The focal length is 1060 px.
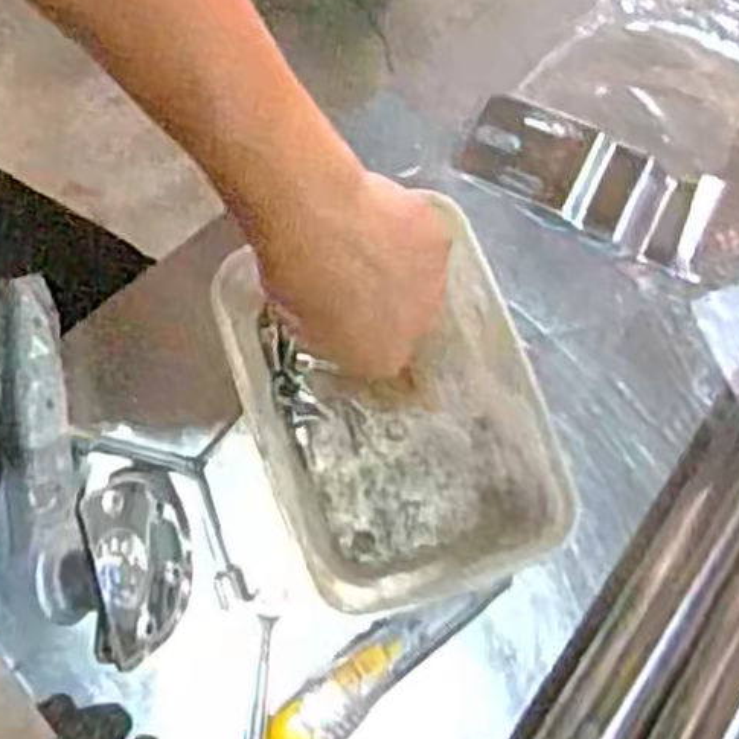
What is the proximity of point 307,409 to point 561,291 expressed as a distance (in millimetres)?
162

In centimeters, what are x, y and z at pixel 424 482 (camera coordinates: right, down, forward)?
(3.0, 6.0, 61.1)

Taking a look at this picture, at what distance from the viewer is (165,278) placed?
0.623 meters

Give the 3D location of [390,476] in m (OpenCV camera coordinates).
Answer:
(0.011, 0.057, 0.609)

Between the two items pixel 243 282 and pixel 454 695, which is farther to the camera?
pixel 454 695

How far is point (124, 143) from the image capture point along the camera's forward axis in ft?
4.457

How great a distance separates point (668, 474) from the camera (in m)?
0.613

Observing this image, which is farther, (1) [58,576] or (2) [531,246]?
(2) [531,246]

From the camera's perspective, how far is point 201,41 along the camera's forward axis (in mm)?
375

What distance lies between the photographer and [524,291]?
62.2 centimetres

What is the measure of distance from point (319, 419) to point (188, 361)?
0.277 ft

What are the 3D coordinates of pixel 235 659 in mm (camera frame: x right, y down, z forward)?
(-73, 151, 594)

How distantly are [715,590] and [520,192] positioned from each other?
0.232 m

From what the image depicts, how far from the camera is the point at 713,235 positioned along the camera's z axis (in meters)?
0.626

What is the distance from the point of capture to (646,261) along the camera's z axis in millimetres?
622

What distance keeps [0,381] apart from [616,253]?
35.0 centimetres

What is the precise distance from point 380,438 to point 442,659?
0.137m

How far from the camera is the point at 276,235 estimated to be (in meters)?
0.432

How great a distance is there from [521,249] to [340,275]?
0.201 meters

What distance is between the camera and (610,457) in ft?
2.015
